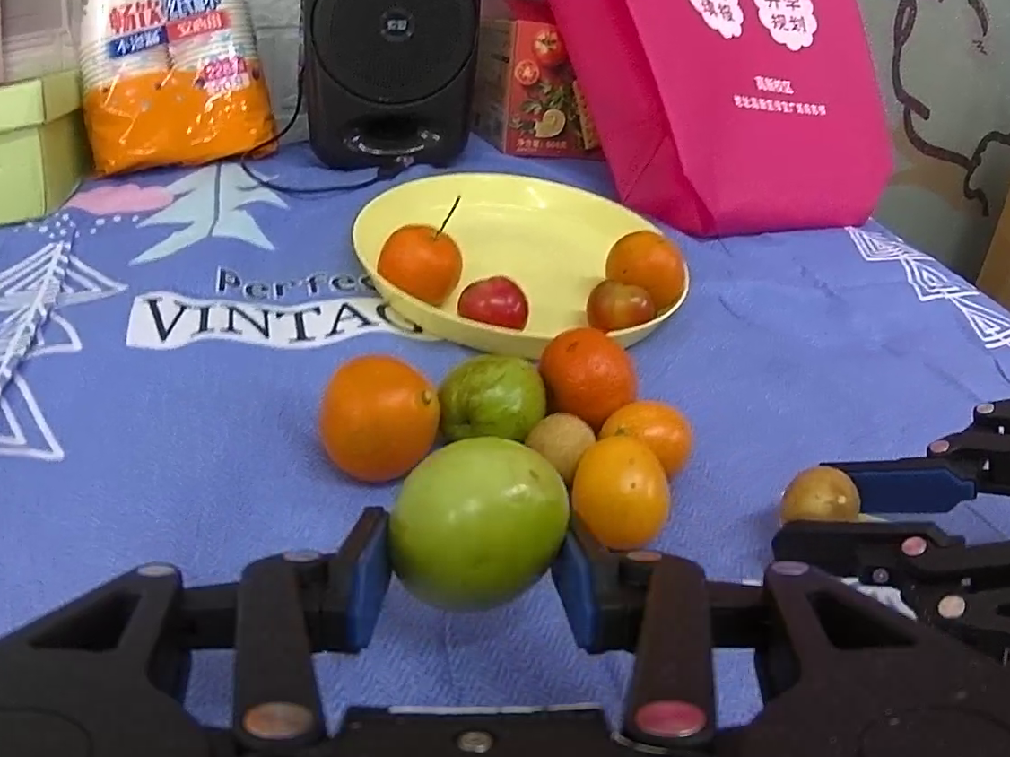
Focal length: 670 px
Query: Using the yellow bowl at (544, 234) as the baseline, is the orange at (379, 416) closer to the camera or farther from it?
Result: closer
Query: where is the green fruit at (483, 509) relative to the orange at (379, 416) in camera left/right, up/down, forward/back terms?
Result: right by 31 mm, down by 11 mm, back by 86 mm
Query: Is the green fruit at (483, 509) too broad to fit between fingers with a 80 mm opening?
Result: no
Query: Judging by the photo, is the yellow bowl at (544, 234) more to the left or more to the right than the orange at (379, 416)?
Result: right
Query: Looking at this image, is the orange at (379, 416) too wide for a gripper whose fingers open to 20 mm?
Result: yes
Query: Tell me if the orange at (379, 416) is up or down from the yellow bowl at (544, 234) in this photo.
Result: down
